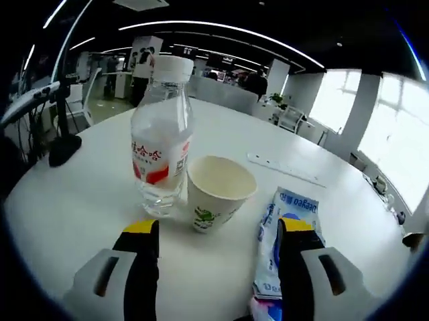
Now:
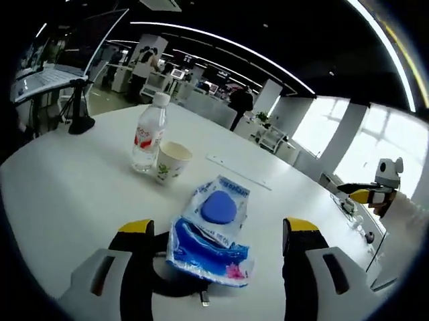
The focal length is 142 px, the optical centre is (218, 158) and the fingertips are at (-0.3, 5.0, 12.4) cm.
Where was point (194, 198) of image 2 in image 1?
[262, 245]
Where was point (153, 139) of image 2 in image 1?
[173, 164]
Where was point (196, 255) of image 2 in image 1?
out of view
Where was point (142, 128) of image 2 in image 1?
[141, 145]
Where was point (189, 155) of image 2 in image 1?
[251, 182]
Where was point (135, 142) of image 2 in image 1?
[135, 173]
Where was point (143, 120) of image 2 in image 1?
[142, 125]
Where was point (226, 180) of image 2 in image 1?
[289, 194]
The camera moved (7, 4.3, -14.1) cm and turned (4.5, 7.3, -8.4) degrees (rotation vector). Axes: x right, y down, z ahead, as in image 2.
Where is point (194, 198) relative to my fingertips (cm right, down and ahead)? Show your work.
In image 1: (262, 245)
Lens distortion: too large to triangulate
Depth by eye ≈ 28.5 cm
Right of the camera ≈ -5.2 cm
Down from the camera ≈ 8.4 cm
Offset = (right, down, depth) - fingertips = (-5.2, 8.4, 28.5) - (-0.3, 5.0, 12.4) = (-4.9, 3.4, 16.1) cm
Between the fingers? no
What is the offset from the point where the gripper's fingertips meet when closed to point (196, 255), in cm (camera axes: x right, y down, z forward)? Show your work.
In image 1: out of view, so can't triangulate
Depth by eye ≈ 15.2 cm
Right of the camera ≈ -3.0 cm
Down from the camera ≈ 12.6 cm
Offset = (right, down, depth) - fingertips = (-3.0, 12.6, 15.2) - (-0.3, 5.0, 12.4) = (-2.7, 7.6, 2.8) cm
Between the fingers? no
